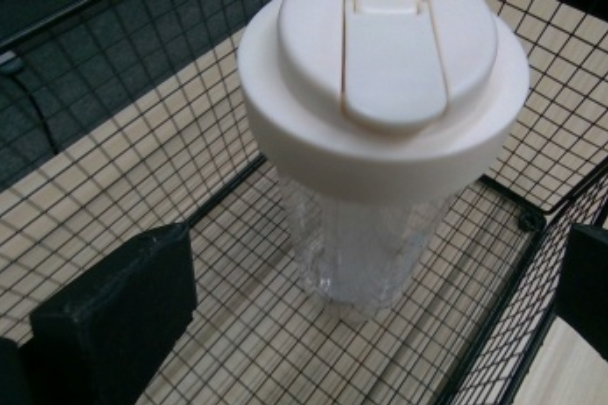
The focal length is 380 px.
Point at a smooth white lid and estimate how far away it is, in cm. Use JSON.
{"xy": [384, 81], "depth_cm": 8.5}
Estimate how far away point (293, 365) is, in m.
0.236
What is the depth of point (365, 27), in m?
0.093
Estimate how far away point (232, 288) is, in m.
0.258
